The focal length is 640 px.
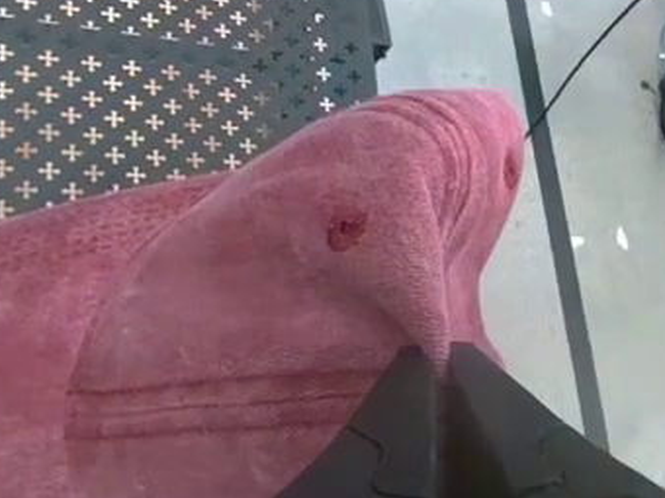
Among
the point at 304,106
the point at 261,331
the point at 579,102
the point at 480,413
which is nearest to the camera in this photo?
the point at 480,413

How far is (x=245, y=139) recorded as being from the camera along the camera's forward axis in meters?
0.287

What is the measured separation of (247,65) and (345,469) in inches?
10.24

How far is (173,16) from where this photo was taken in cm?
28.8

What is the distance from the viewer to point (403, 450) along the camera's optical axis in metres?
0.067

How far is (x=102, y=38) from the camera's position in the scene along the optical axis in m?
0.273

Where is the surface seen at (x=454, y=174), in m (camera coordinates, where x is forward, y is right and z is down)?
(0.122, 0.024, -0.014)

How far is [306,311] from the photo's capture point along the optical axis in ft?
0.424

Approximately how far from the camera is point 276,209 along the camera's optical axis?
13.5cm

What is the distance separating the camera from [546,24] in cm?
181.3

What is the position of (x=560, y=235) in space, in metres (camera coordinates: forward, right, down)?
(1.628, 0.598, -0.036)

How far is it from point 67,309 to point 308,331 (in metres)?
0.074

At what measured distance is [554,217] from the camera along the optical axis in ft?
5.358

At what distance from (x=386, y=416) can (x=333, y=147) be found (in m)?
0.067

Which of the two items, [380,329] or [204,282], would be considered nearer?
[380,329]

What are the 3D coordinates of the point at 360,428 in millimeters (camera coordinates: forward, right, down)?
(73, 3, 21)

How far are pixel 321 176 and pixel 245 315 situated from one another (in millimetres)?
35

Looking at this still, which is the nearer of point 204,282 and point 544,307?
point 204,282

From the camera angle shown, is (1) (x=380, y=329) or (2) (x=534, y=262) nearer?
(1) (x=380, y=329)

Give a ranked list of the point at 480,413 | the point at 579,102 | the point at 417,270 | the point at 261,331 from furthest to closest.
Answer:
the point at 579,102 → the point at 261,331 → the point at 417,270 → the point at 480,413

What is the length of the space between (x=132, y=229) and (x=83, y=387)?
43 millimetres

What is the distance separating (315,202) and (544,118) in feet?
5.661

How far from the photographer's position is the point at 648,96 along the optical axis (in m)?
1.901
